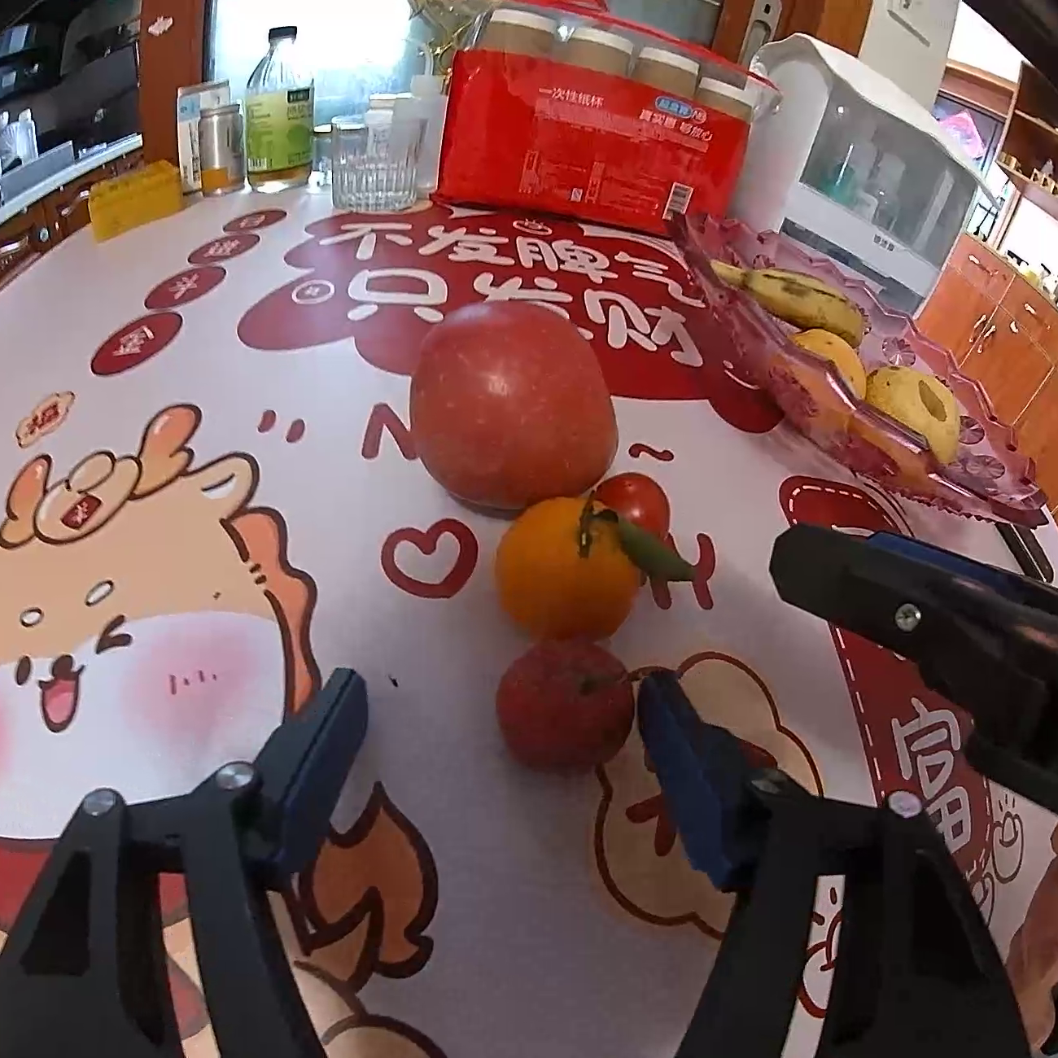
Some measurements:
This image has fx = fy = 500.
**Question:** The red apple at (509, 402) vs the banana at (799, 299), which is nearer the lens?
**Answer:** red apple

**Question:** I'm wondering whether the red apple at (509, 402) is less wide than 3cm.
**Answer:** No

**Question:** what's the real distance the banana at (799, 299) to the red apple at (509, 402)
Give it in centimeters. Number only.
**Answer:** 19.3

